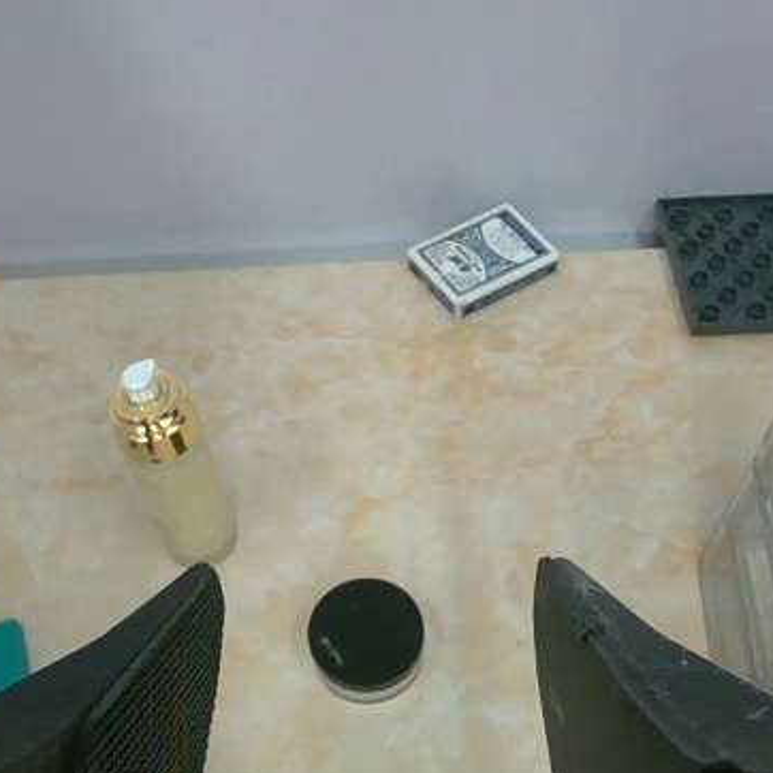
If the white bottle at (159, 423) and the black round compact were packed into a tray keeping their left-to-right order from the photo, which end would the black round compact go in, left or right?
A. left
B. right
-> B
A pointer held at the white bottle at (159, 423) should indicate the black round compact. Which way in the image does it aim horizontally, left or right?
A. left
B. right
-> B
